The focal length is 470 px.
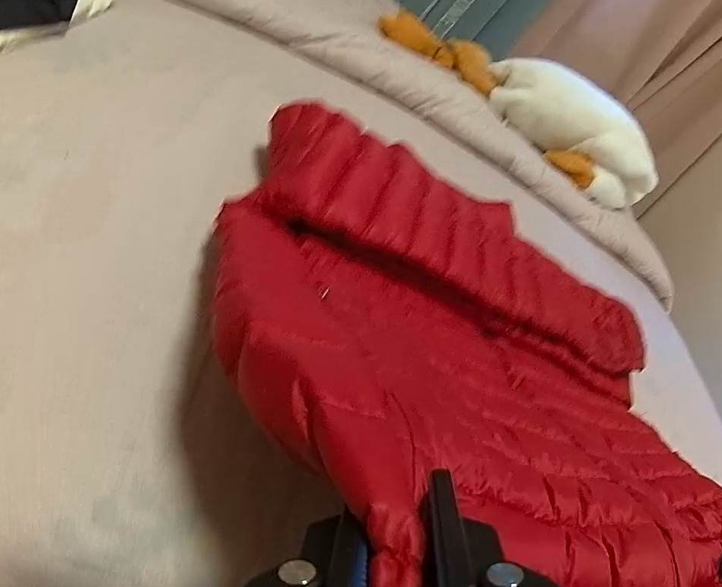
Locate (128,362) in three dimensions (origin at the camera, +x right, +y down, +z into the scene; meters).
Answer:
(-0.120, 0.031, 0.217)

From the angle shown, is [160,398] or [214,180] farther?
[214,180]

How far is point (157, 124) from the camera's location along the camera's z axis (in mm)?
378

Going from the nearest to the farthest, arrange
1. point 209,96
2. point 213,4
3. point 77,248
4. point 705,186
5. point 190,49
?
point 77,248
point 209,96
point 190,49
point 213,4
point 705,186

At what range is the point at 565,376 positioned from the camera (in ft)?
1.247

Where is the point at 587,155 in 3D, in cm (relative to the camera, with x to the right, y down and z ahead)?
(48.3, -31.9, 91.0)

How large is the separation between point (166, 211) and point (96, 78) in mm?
223

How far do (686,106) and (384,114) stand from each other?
1318mm

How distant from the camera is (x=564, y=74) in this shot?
3.007ft

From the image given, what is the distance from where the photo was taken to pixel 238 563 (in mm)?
176

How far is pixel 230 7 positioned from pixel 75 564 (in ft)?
2.662

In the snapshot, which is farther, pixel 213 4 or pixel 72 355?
pixel 213 4

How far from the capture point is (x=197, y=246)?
30.1 centimetres

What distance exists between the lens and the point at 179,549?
16.7 centimetres

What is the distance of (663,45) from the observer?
1177 millimetres

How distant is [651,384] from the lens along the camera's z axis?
0.579 meters

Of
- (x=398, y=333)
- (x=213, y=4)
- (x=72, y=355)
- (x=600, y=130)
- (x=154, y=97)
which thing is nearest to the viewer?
(x=72, y=355)

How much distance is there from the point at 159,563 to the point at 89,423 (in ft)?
0.232

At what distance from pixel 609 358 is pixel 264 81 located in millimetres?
529

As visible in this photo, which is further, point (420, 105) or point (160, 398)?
point (420, 105)

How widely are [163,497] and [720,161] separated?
1887 millimetres

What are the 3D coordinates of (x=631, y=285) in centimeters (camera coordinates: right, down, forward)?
(56.3, -3.3, 86.9)

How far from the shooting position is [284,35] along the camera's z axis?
0.716m
